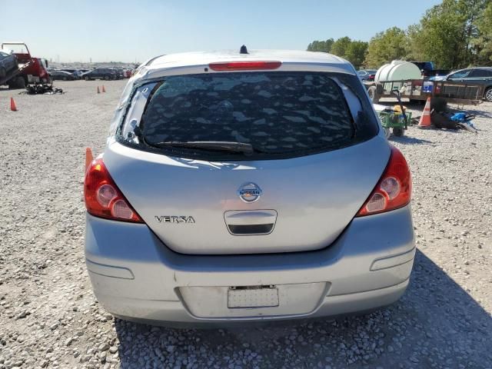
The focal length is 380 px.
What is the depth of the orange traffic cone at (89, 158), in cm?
444.9
